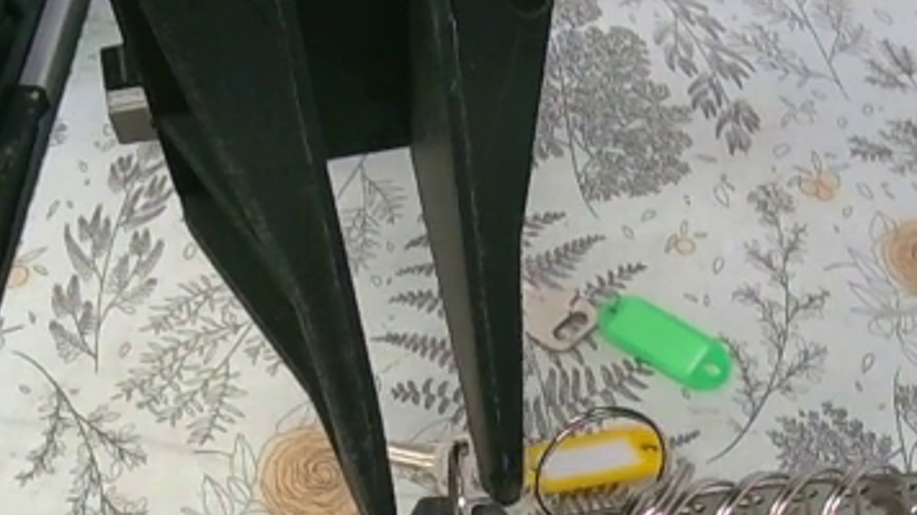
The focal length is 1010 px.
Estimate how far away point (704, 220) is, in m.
0.377
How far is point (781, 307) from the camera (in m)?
0.354
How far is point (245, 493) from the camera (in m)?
0.305
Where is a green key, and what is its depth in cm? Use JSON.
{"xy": [673, 346], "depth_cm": 33.8}
